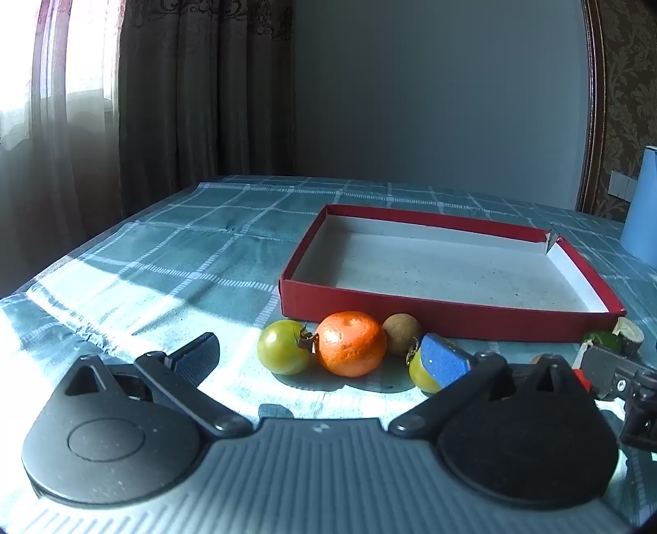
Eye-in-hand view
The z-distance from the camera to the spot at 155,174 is 0.799 meters.
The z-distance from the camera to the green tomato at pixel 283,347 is 0.168 meters.
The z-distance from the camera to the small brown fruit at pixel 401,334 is 0.183 meters.
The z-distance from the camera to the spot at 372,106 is 1.115 meters.
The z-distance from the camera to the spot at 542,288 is 0.267 meters.
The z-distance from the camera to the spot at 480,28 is 0.786 meters.
